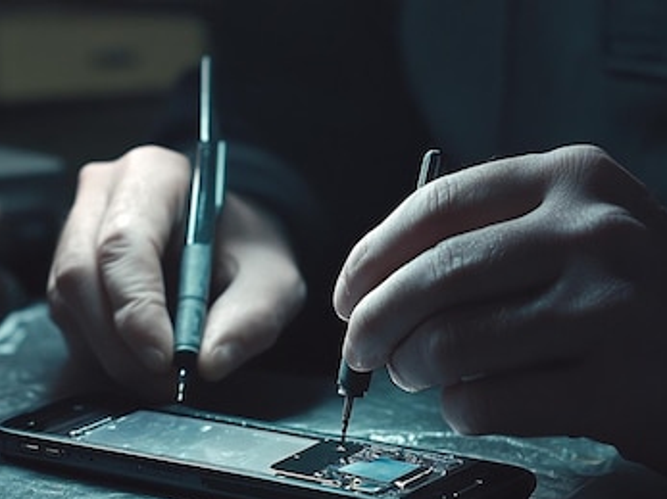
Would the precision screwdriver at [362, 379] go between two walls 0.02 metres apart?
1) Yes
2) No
1

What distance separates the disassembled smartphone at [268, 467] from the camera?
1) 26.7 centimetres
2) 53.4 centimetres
2

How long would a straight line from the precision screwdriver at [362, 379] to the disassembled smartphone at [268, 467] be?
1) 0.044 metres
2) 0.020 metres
1

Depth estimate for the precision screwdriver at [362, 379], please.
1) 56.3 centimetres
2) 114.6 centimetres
1

